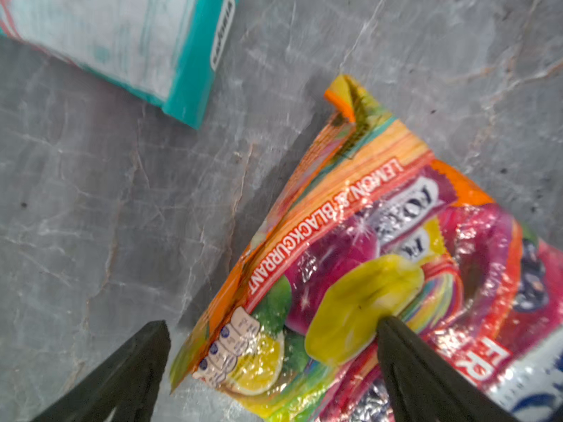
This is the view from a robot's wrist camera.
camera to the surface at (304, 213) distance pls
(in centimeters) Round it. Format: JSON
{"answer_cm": 8}

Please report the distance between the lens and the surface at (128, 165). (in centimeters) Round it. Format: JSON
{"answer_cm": 10}

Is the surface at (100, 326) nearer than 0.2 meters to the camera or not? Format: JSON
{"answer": true}

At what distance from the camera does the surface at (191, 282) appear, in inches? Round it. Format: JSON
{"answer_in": 4}

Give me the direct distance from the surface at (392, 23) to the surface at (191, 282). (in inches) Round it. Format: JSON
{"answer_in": 5}

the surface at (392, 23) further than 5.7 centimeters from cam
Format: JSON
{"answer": true}

